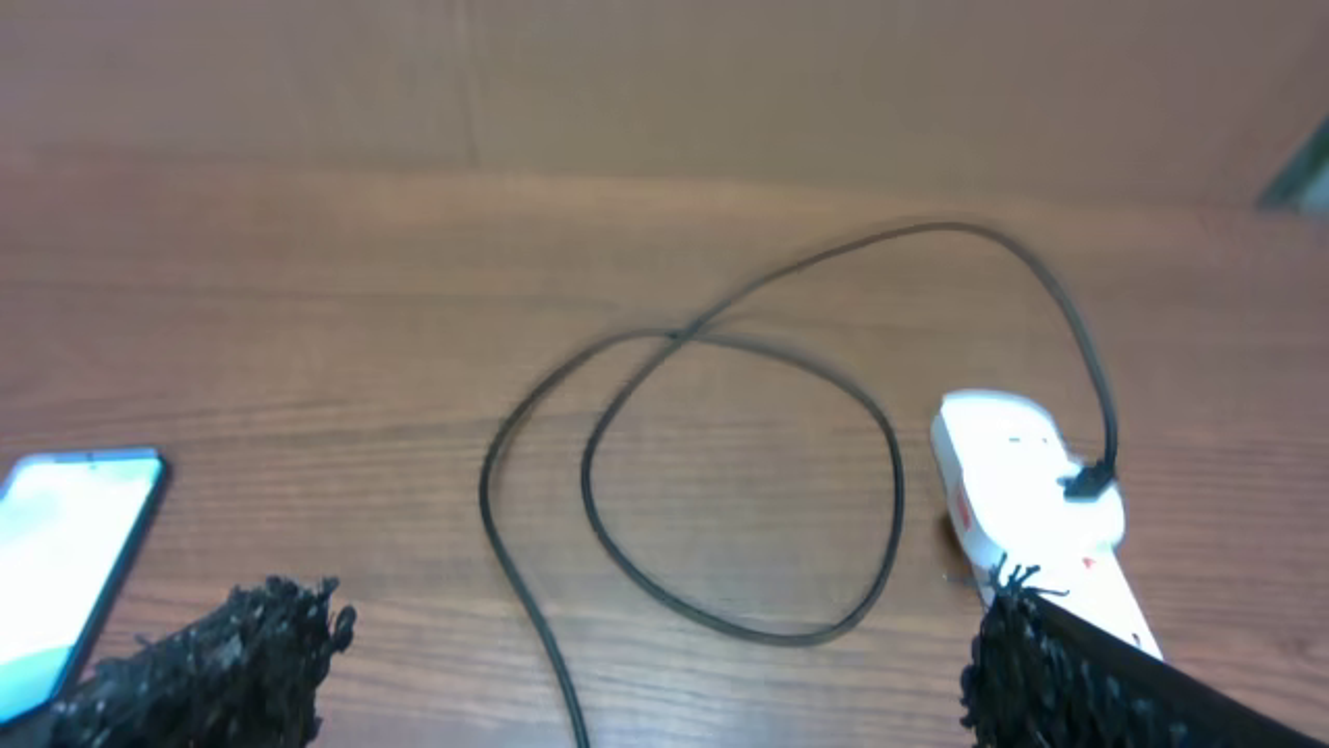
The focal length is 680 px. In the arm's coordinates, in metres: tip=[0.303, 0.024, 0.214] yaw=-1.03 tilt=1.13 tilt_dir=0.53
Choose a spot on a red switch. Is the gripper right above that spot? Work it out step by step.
Red switch: pixel (1089, 562)
Spot straight below the gripper: below the picture
Gap right in the picture ≈ 0.213 m
Gap up in the picture ≈ 0.104 m
Picture right, in the arm's axes = (cos(yaw), sin(yaw)) = (cos(-1.03), sin(-1.03)) = (0.515, -0.857)
Picture up, in the arm's axes = (-sin(yaw), cos(yaw)) = (0.857, 0.515)
Move = gap right · picture right + gap up · picture up = 0.213 · (0.515, -0.857) + 0.104 · (0.857, 0.515) = (0.199, -0.129) m
Goal = tip + move = (0.303, 0.024) + (0.199, -0.129) = (0.502, -0.105) m
Length of the move = √(0.199² + (-0.129)²) = 0.237 m
Lined up (within 0.02 m)? 0.237 ≥ 0.02, so no
